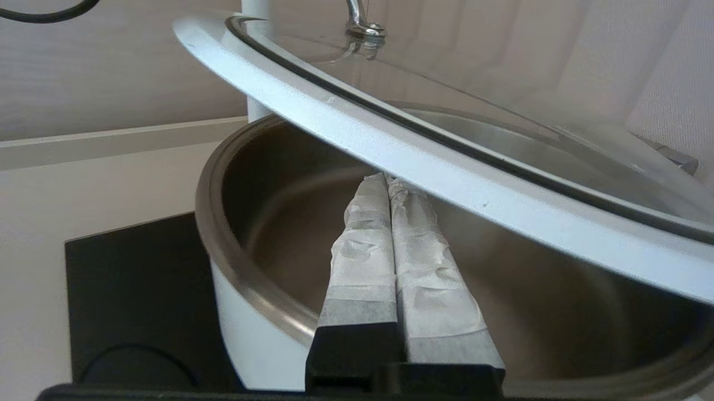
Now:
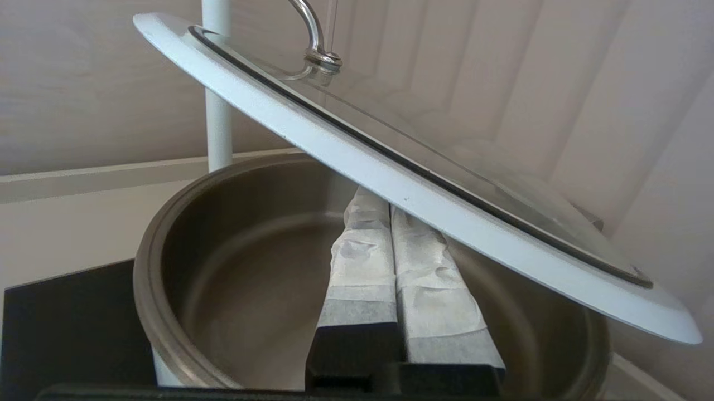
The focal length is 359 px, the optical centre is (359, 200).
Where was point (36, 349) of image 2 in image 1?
[101, 296]
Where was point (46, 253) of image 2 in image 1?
[100, 208]
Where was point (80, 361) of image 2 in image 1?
[142, 308]
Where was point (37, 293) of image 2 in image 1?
[96, 245]
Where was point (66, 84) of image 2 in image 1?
[105, 41]
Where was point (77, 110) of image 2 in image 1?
[118, 69]
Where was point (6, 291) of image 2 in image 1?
[67, 243]
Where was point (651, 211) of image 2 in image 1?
out of view
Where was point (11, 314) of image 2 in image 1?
[75, 264]
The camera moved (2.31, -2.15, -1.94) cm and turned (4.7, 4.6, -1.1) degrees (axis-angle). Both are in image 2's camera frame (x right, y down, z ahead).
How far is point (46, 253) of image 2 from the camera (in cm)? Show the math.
Match in image 1: (100, 208)
Lens distortion: small
Corrected for the turn = (100, 208) rotated by (-4.7, -4.6, 1.1) degrees = (52, 233)
Disparity in y = 233 - 253 = -20 px
Pixels from centre = 233 - 200 = 33 px
Depth = (focal length * move down - pixels from centre * move ahead) / disparity = (359 * (-2.15) - 33 * (-1.94)) / (-20) = (-771.85 - (-64.02)) / (-20) = -707.83 / (-20) = 35.4 cm
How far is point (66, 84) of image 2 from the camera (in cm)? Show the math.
Match in image 1: (105, 41)
Lens distortion: small
Corrected for the turn = (105, 41) rotated by (-4.7, -4.6, 1.1) degrees = (72, 61)
Disparity in y = 61 - 84 = -23 px
Pixels from centre = 61 - 200 = -139 px
Depth = (focal length * move down - pixels from centre * move ahead) / disparity = (359 * (-2.15) - (-139) * (-1.94)) / (-23) = (-771.85 - 269.66) / (-23) = -1041.51 / (-23) = 45.3 cm
